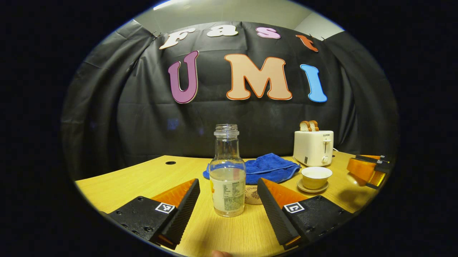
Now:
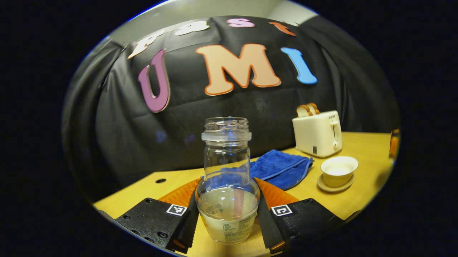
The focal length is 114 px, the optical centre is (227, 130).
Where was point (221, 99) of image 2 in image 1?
[238, 104]
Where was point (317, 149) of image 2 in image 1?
[307, 160]
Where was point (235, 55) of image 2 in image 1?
[257, 66]
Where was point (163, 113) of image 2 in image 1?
[186, 106]
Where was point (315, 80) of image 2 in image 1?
[325, 99]
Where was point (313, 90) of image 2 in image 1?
[320, 108]
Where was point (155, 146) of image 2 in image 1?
[172, 133]
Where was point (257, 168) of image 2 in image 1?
[255, 164]
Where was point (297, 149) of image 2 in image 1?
[293, 157]
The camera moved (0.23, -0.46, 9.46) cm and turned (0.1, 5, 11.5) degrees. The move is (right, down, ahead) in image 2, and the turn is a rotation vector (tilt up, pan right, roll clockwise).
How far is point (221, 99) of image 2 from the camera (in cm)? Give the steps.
In image 1: (238, 104)
Lens distortion: too large to triangulate
Depth by eye ≈ 48.6 cm
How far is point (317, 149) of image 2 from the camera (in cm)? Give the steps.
In image 1: (307, 160)
Lens distortion: too large to triangulate
Depth by eye ≈ 30.5 cm
